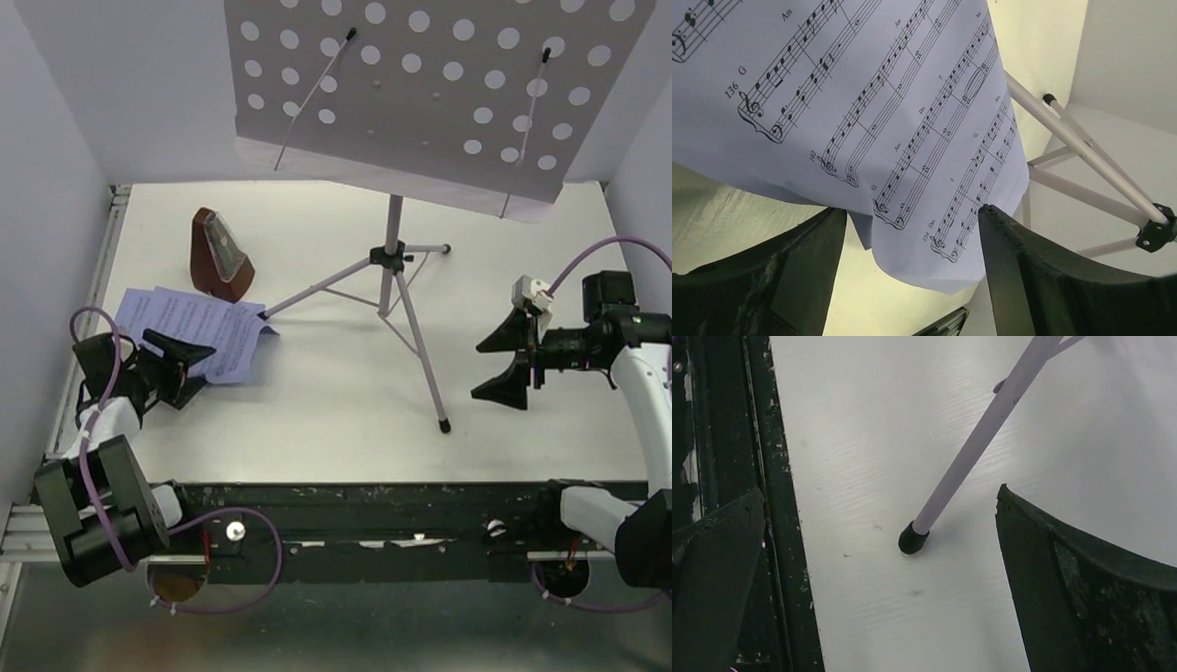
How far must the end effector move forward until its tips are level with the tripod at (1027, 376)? Approximately 9.3 centimeters.
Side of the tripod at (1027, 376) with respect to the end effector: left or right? Right.
